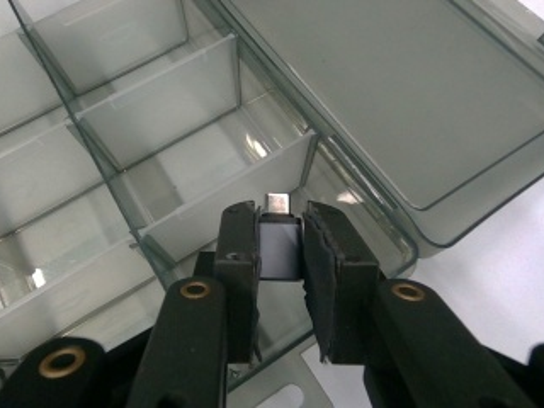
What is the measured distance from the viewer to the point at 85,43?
14.9cm

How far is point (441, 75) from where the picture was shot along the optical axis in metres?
0.178

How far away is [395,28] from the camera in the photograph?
7.42 inches

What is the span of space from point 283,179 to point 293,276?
0.049 meters

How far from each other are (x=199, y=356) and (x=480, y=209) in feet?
0.451

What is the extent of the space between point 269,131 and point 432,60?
0.286 feet

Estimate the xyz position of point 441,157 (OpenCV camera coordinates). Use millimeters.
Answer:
(71, -20, 162)

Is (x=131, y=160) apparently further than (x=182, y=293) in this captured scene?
Yes

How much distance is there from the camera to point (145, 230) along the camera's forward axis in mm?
104

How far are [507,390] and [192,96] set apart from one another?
5.12 inches

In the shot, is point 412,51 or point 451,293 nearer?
point 451,293

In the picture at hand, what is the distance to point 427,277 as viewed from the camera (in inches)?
5.82

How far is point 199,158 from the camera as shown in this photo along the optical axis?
159 mm

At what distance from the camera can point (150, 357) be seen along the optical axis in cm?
5.0

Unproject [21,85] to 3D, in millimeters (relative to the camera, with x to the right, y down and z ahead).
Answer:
(-105, -50, 146)

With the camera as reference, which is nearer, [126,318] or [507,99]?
[126,318]

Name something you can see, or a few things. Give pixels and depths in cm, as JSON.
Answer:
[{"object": "lid", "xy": [408, 94], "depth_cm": 17.4}, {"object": "small grey plug", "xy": [277, 204], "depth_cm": 9.7}]

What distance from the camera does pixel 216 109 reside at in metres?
0.160
